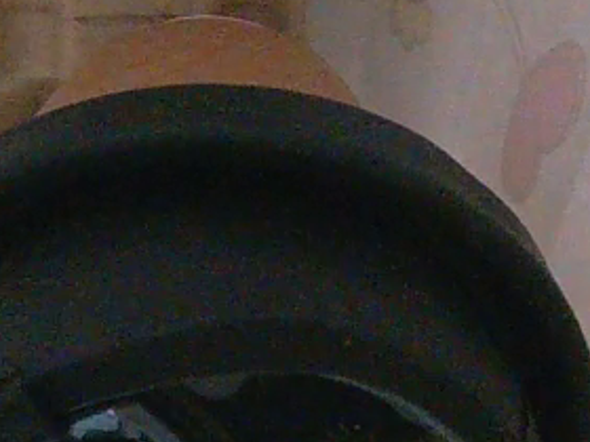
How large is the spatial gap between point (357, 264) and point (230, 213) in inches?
0.48

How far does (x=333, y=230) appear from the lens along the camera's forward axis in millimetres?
77

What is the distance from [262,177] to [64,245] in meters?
0.019

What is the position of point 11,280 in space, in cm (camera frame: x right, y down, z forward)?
(-2.6, 0.5, 7.3)

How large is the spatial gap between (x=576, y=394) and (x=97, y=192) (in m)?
0.054

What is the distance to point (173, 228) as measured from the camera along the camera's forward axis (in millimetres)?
73

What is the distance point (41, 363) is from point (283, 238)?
0.077 ft

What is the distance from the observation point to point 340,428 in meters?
0.072

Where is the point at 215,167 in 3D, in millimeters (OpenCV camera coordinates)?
(-7, -5, 76)

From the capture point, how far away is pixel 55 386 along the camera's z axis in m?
0.063

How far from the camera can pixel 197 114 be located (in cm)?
7.6

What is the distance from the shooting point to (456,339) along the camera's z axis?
0.075 m

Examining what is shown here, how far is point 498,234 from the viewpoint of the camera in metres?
0.082

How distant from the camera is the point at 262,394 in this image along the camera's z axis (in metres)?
0.070

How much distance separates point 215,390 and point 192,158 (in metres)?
0.021

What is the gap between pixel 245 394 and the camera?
6.9cm

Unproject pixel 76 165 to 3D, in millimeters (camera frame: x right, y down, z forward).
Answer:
(-20, -5, 74)
